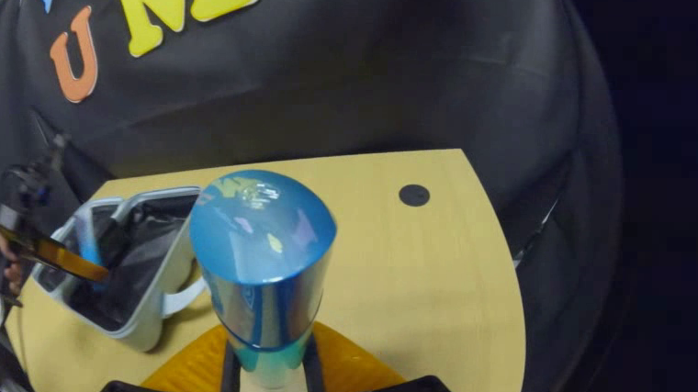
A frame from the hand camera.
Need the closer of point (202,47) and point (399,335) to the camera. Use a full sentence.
When point (202,47) and point (399,335) are compared by distance to the camera, the closer is point (399,335).

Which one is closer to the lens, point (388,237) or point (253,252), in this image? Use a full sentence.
Between point (253,252) and point (388,237), the nearer to the camera turns out to be point (253,252).

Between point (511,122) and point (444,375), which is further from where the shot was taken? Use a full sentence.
When point (444,375) and point (511,122) are compared by camera distance, the farther is point (511,122).

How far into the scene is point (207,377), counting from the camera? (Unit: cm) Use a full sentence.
Relative to the camera, point (207,377) sits at a depth of 8 cm.

